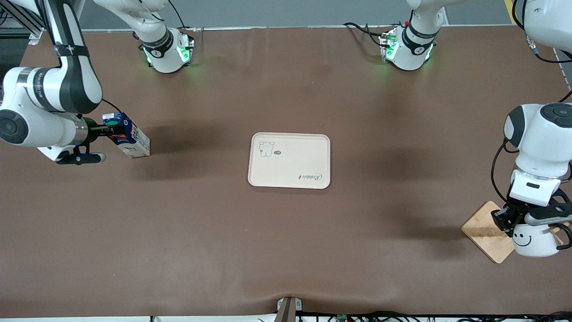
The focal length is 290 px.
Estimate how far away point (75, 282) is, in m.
0.99
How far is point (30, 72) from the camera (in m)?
0.61
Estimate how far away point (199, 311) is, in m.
0.95
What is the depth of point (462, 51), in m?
1.30
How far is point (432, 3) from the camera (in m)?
0.94
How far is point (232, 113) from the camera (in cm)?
121.1
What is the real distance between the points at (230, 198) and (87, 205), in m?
0.53
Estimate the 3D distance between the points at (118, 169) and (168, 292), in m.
0.50
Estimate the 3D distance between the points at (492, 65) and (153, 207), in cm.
151.2
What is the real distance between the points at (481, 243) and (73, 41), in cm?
128.5
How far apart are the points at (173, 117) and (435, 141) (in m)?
1.05
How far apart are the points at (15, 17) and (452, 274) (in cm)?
200.1
